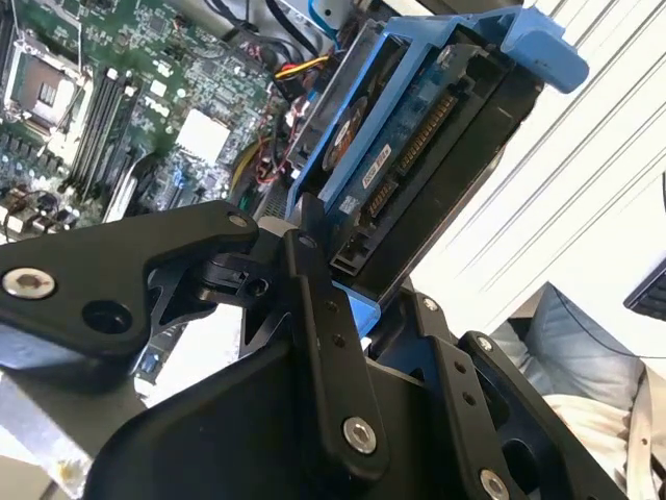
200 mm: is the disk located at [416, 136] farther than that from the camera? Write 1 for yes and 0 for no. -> 0
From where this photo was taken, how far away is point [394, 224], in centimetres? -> Estimated at 11.6 cm.
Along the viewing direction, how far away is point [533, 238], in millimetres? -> 512 mm.
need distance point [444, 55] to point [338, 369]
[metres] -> ~0.091 m
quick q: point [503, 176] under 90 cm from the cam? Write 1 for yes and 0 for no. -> 1
